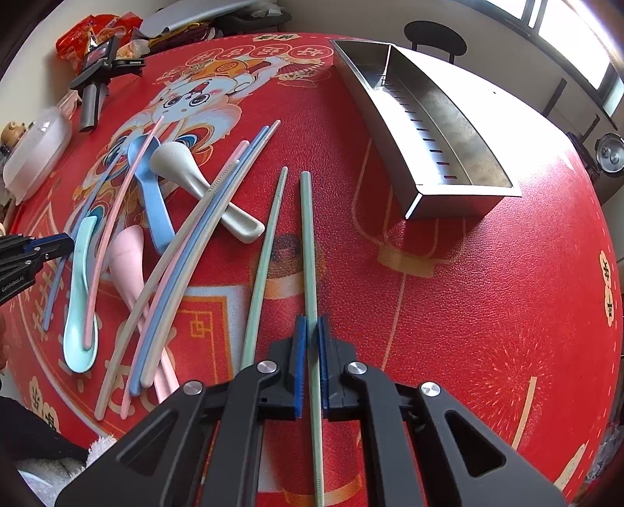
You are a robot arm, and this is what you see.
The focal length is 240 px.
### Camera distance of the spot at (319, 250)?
roughly 15.0 cm

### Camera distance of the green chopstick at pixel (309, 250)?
roughly 14.8 cm

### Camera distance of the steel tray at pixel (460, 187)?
roughly 11.9 cm

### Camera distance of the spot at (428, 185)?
roughly 11.8 cm

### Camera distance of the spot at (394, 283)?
roughly 14.1 cm

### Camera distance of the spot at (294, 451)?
roughly 10.4 cm

